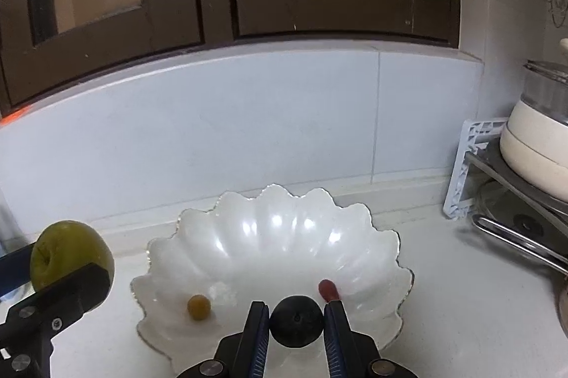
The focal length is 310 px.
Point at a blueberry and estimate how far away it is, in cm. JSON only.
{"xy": [295, 321], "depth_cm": 11.5}
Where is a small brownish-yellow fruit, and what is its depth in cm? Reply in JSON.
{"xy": [198, 306], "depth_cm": 31.5}
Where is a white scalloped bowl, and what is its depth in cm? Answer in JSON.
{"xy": [267, 247], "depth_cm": 40.5}
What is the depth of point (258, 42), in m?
0.358
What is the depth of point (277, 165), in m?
0.411
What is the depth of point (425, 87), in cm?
37.5
